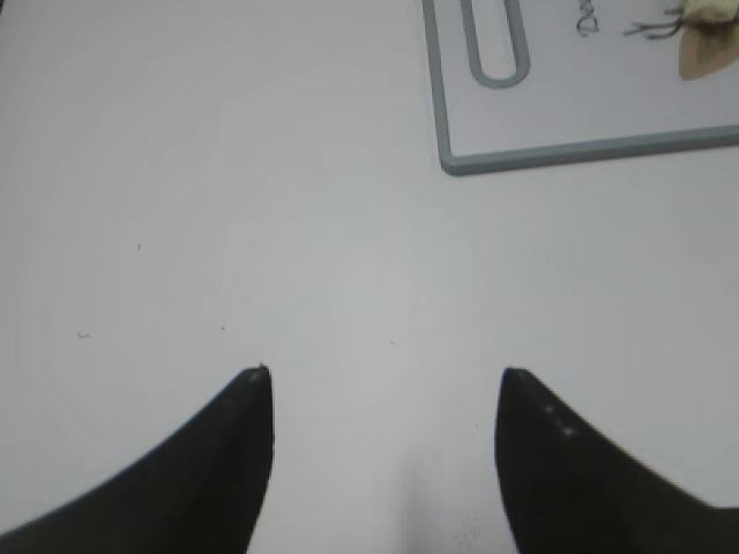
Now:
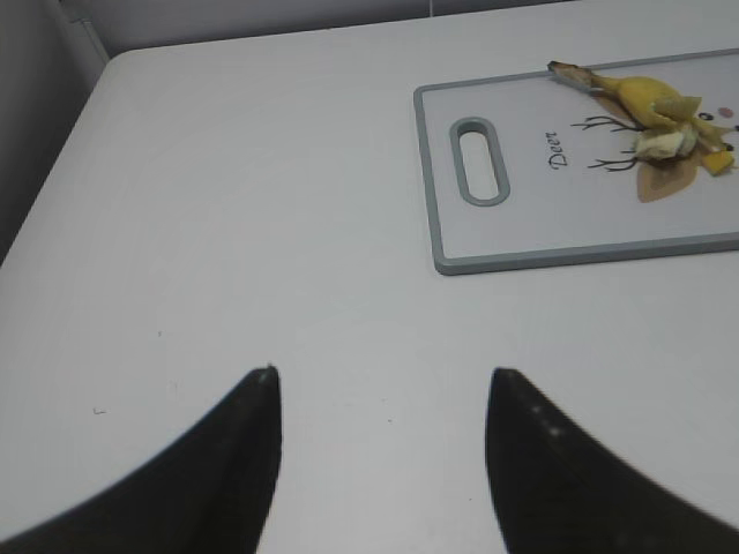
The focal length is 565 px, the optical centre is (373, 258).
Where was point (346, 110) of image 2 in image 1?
out of view
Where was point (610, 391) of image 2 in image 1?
[632, 309]
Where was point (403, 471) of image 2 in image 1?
[410, 397]
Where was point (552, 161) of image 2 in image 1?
[581, 25]
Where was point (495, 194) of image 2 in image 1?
[513, 72]
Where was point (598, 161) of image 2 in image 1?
[636, 24]
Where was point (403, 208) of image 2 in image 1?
[404, 90]
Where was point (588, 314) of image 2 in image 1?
[613, 220]
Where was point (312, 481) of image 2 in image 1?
[316, 408]
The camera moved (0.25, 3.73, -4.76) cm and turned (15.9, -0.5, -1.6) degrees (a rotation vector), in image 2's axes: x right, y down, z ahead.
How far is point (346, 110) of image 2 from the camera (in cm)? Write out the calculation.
Match in image 1: out of view, so can't triangulate
Estimated depth: about 55.1 cm
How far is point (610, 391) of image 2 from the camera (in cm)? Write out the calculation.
Match in image 1: (632, 309)
Lens distortion: small
Without the rotation = (632, 309) rotated by (-15.9, 0.5, 1.6) degrees = (652, 484)
Disparity in y = 484 - 391 = 93 px
Pixels from centre = 484 - 258 = 226 px
Depth = (focal length * move down - pixels from centre * move ahead) / disparity = (565 * 3.73 - 226 * (-4.76)) / 93 = (2107.45 - (-1075.76)) / 93 = 3183.21 / 93 = 34.2 cm
